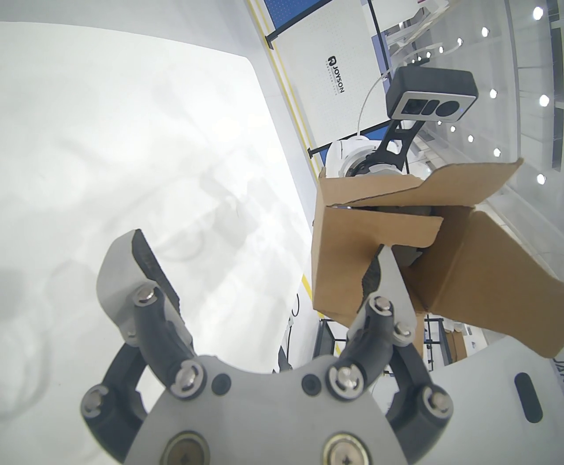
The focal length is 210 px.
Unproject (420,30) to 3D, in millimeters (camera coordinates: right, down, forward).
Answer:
(3196, -4373, 4010)

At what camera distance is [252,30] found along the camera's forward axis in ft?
6.97

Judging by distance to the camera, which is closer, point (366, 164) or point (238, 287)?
point (366, 164)

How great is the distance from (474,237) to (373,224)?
5.3 centimetres

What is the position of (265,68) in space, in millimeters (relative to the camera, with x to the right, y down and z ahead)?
(-43, -1839, 2231)

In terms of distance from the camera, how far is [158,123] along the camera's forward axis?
0.904ft

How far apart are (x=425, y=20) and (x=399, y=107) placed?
6.48 m

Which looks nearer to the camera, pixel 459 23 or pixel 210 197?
pixel 210 197

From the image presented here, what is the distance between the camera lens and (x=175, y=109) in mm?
305

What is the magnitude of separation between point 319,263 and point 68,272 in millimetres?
209

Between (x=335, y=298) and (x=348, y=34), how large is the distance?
3.08 metres

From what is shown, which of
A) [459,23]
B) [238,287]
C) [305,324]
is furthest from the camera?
[459,23]

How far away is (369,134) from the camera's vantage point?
258.4 cm

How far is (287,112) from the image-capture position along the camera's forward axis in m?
2.56

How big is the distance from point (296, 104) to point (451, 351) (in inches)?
120.01

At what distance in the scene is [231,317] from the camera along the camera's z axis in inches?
13.59

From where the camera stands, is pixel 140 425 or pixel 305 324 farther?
pixel 305 324

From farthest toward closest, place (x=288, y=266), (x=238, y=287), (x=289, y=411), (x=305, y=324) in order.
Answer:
(x=305, y=324)
(x=288, y=266)
(x=238, y=287)
(x=289, y=411)

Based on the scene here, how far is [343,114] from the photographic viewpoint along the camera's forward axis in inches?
101.22

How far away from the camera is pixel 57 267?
165mm

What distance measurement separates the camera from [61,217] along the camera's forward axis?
173 mm

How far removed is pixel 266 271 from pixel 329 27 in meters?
2.97

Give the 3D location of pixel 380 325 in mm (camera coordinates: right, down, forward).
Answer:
(39, 32, 73)
